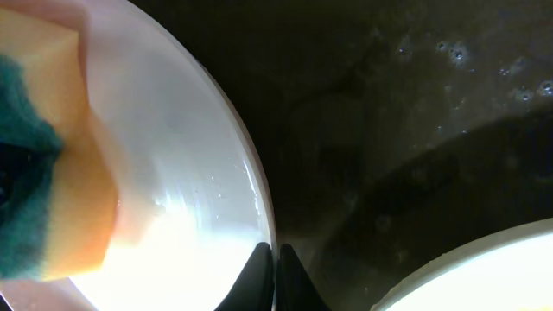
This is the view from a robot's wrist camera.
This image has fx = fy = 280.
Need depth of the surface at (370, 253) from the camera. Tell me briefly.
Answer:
0.099 meters.
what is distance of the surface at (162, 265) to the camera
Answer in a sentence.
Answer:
I'd estimate 0.129 meters.
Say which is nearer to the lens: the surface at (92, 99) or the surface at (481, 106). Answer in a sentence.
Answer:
The surface at (481, 106) is closest.
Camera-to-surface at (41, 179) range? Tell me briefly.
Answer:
Maybe 0.126 meters.
